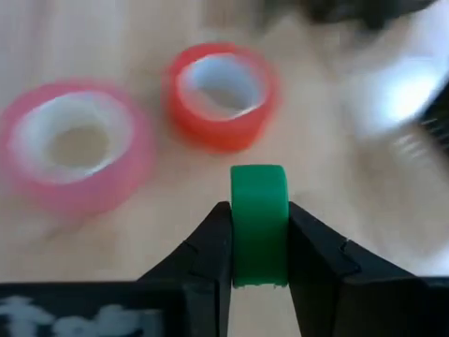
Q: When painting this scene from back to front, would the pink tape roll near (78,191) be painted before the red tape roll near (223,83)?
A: no
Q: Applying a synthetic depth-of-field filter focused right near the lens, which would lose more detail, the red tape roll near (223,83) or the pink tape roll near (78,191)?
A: the red tape roll
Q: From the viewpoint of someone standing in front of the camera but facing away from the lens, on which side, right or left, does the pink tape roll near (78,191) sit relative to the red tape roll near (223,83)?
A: left
